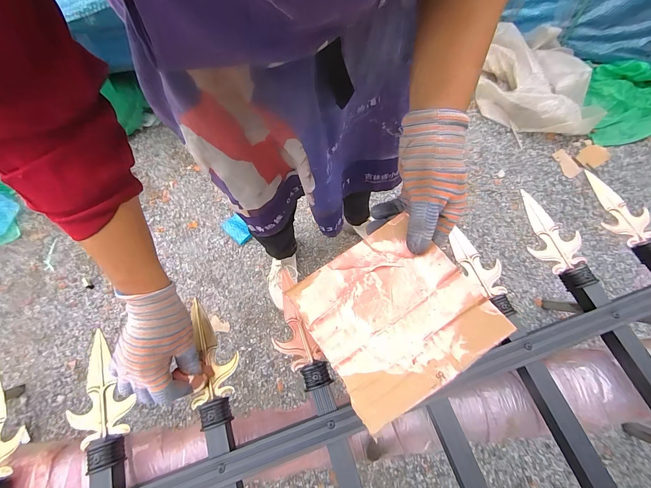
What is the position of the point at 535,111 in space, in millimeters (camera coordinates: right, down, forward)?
(867, -549, 1254)

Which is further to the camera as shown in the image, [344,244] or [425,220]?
[344,244]

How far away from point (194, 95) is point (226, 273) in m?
0.83

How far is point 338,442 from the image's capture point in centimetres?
36.4

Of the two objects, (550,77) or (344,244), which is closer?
(344,244)

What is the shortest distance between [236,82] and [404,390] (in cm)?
35.6

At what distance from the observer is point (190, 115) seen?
36.6 centimetres

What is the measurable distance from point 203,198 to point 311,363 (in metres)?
0.99

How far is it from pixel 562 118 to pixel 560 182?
24.4cm

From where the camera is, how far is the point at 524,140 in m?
1.26

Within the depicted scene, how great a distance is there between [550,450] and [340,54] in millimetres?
1218

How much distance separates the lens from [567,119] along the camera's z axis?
1153 mm

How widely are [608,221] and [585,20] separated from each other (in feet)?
2.84

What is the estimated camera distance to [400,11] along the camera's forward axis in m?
0.36

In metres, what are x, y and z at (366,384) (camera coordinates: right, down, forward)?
(0.039, 0.132, 0.285)

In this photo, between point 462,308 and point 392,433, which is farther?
point 392,433

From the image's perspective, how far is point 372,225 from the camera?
1.090 ft

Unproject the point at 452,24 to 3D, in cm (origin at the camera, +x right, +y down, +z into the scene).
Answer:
(10.5, -18.2, 25.1)

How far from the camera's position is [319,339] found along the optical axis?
0.30m

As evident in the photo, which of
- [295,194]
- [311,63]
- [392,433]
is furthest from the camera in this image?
[295,194]

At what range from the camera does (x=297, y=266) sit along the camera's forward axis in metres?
1.09

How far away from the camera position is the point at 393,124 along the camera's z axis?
0.50 m

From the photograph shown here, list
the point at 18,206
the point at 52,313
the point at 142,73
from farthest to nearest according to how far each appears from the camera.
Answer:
1. the point at 18,206
2. the point at 52,313
3. the point at 142,73
